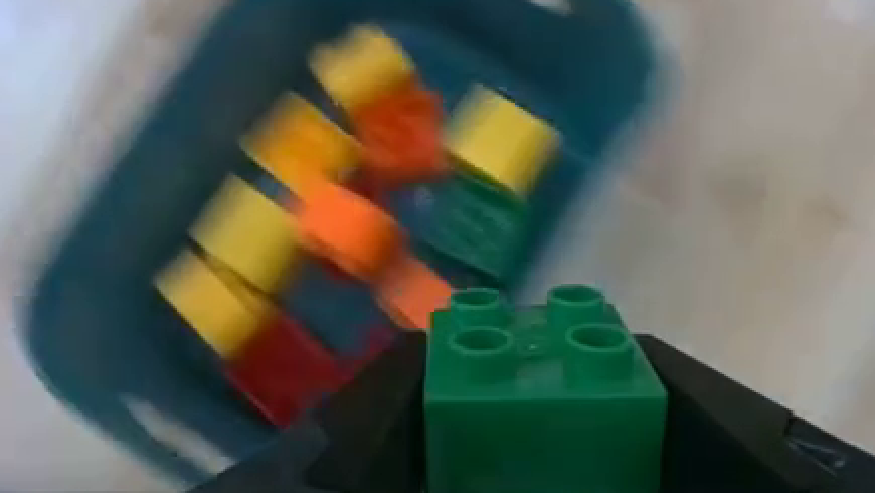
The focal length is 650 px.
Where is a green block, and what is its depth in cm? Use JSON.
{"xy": [544, 399], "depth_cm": 8.1}
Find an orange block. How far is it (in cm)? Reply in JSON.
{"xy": [353, 232], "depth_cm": 22.5}
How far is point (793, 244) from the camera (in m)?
0.277
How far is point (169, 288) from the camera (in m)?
0.246
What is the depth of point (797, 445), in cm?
6.7
